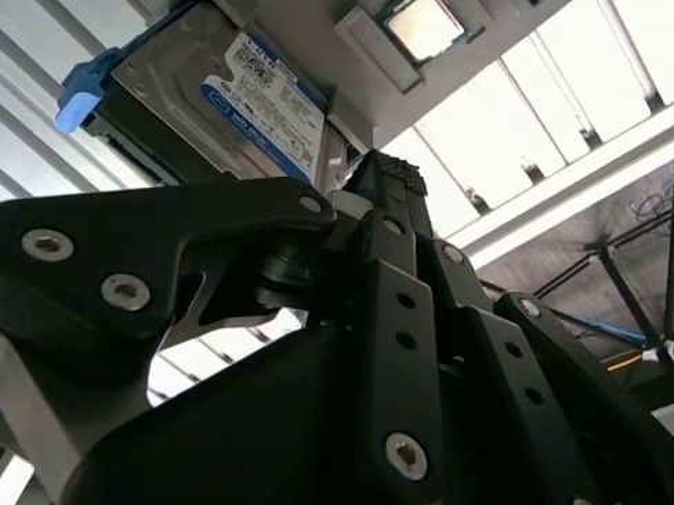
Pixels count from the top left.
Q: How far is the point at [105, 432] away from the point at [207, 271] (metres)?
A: approx. 0.036 metres
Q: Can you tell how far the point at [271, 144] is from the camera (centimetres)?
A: approx. 21.8 centimetres
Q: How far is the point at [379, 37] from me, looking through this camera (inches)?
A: approx. 11.2 inches
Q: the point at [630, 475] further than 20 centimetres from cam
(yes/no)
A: no
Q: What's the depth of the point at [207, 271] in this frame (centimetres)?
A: approx. 9.7 centimetres
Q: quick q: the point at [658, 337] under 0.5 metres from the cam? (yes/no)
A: no
